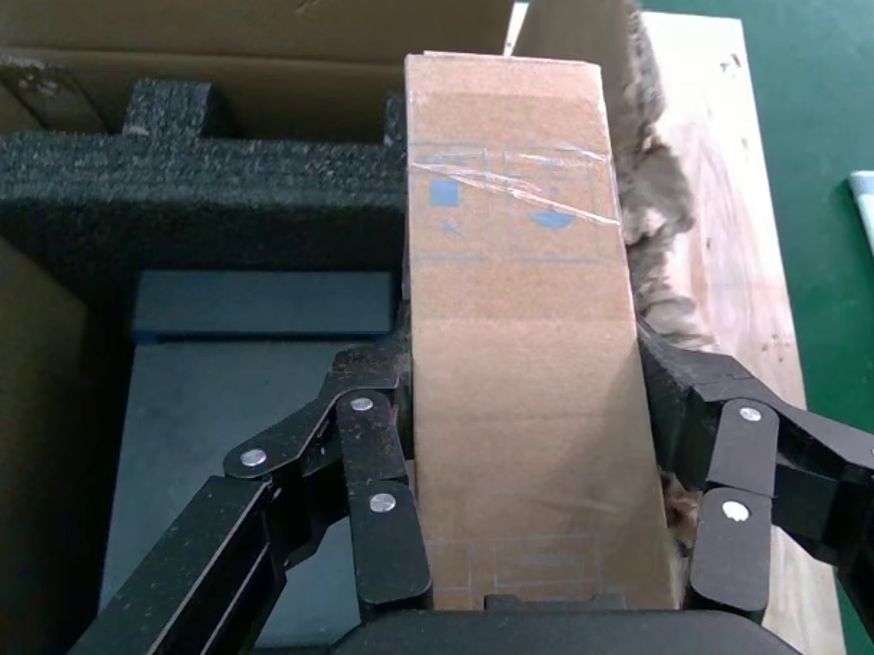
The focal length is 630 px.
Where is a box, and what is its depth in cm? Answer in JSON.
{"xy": [534, 459], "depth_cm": 13.3}
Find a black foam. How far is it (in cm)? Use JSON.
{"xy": [149, 197], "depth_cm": 30.9}
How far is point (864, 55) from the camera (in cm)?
125.5
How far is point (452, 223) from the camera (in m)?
0.148
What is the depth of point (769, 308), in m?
0.949
